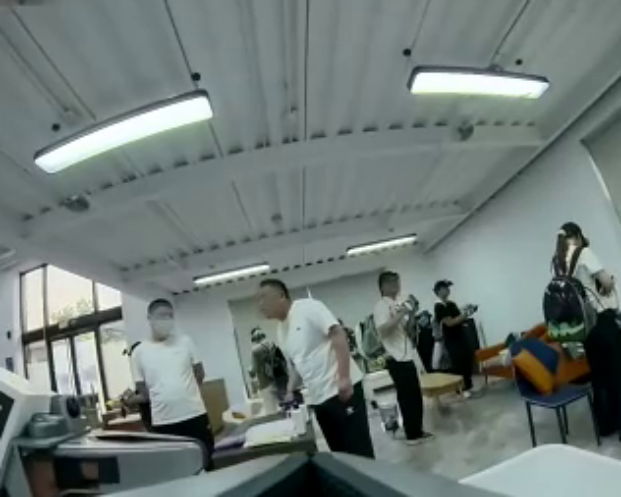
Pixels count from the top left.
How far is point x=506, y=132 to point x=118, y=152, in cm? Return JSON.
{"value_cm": 352.6}
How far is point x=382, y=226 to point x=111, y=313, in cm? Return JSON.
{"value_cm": 495.4}
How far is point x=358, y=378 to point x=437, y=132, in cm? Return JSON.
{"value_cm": 229.0}
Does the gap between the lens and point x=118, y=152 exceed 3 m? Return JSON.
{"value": false}
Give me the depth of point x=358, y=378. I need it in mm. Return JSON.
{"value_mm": 1661}
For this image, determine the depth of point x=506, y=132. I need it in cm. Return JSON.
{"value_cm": 271.9}
